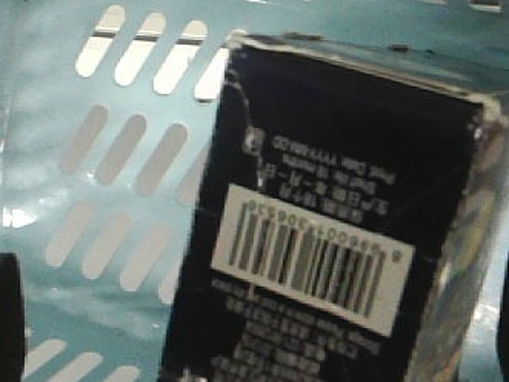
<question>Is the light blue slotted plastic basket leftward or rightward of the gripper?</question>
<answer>Left</answer>
